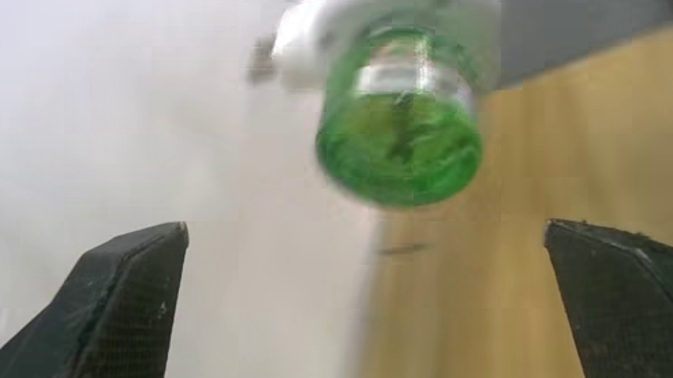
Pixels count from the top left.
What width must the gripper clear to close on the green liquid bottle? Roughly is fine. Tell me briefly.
Width-wise, the green liquid bottle comes in at 4 cm.

